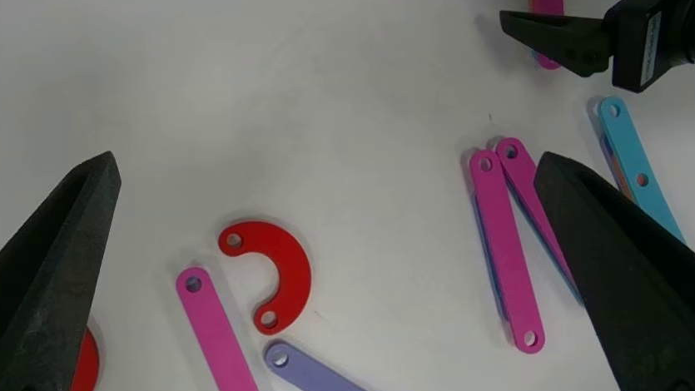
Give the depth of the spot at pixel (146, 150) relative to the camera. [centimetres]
30.9cm.
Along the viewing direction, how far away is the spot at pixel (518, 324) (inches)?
13.7in.
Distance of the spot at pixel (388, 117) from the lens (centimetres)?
34.9cm.
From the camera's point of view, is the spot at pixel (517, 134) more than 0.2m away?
Yes.
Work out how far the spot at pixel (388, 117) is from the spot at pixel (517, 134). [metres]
0.090m.
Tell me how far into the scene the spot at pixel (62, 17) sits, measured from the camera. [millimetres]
305mm.
